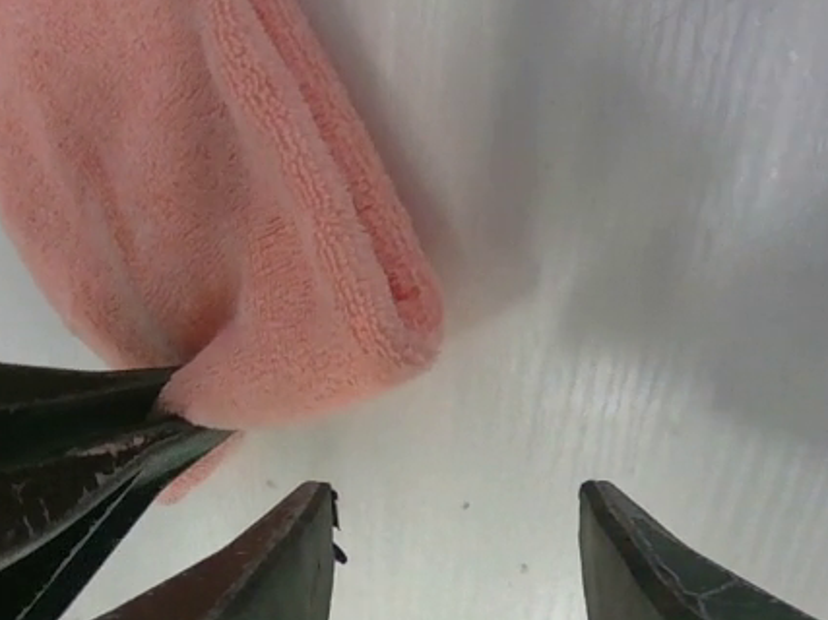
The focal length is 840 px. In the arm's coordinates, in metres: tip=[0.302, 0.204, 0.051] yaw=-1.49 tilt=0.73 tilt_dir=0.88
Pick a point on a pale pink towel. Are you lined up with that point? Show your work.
Pale pink towel: pixel (109, 55)
Going straight down, the gripper lands at: (565, 411)
Offset right in the picture: about -0.113 m
Offset up in the picture: about 0.073 m
Picture right, in the arm's axes = (cos(yaw), sin(yaw)) = (cos(-1.49), sin(-1.49)) = (0.081, -0.997)
Picture up, in the arm's axes = (-sin(yaw), cos(yaw)) = (0.997, 0.081)
Move = offset right * picture right + offset up * picture up = -0.113 * (0.081, -0.997) + 0.073 * (0.997, 0.081) = (0.064, 0.119) m
New position = tip + move = (0.302, 0.204) + (0.064, 0.119) = (0.366, 0.323) m
Distance to move = sqrt(0.064^2 + 0.119^2) = 0.135 m
Lined up (within 0.02 m)? 0.135 >= 0.02, so no
